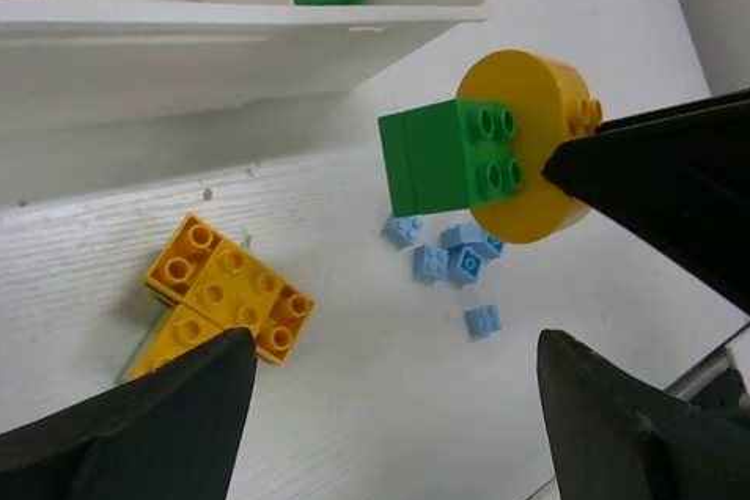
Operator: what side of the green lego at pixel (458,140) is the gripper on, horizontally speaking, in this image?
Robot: left
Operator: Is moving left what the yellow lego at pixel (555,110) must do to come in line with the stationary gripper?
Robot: yes
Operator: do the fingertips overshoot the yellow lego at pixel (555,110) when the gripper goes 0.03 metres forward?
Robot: no
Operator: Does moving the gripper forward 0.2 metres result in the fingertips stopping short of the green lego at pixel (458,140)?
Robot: no
